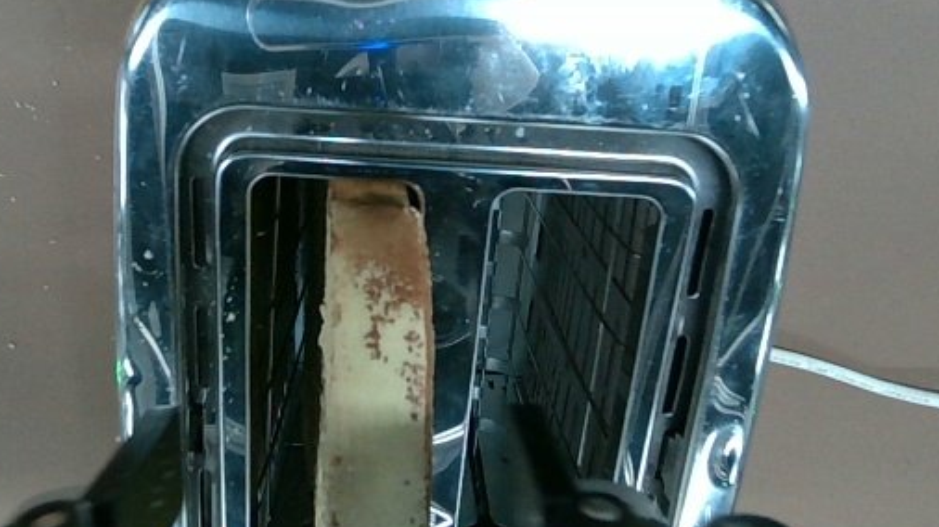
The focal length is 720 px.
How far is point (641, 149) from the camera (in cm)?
14.6
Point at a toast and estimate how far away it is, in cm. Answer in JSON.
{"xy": [373, 372], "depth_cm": 12.3}
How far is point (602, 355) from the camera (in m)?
0.198
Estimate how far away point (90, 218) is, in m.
0.346
